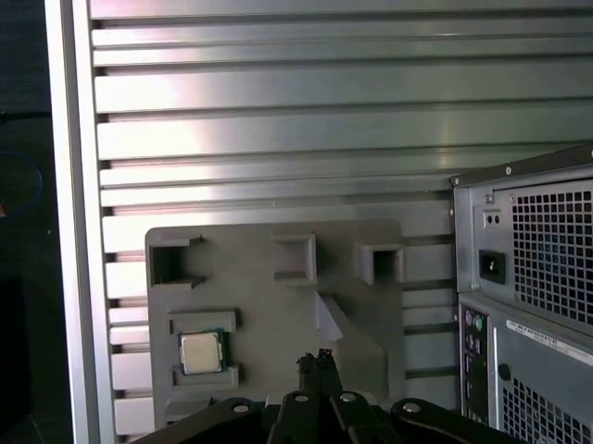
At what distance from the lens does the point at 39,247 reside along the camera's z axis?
3.763 feet

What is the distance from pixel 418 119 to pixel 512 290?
0.161 meters

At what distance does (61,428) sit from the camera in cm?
115.2

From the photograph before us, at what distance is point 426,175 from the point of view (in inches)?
12.78

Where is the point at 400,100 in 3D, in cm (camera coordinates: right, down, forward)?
(9.2, -11.2, 32.2)

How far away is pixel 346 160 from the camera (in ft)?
1.054

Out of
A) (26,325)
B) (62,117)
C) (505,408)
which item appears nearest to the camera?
(505,408)

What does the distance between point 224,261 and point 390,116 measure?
0.192 meters

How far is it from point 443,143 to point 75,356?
0.371 m

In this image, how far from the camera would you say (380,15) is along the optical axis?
12.61 inches

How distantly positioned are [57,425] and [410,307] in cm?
131.8

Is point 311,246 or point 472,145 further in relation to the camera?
point 472,145

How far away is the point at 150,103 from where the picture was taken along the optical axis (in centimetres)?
31.2

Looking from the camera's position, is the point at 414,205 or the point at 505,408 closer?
the point at 505,408

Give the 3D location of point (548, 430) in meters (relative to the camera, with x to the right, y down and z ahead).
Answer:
(0.149, 0.121, 0.215)

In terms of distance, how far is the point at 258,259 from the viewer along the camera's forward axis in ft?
1.024

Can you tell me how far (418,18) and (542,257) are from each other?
22.9cm

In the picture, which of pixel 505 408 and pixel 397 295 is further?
pixel 397 295

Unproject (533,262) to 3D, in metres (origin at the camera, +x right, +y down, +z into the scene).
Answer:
(0.157, 0.024, 0.241)

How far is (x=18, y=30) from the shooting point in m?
1.121

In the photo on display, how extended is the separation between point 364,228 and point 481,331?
0.398 ft

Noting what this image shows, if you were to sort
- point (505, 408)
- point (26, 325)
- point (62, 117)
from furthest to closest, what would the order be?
point (26, 325) > point (62, 117) > point (505, 408)

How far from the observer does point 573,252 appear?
8.25 inches
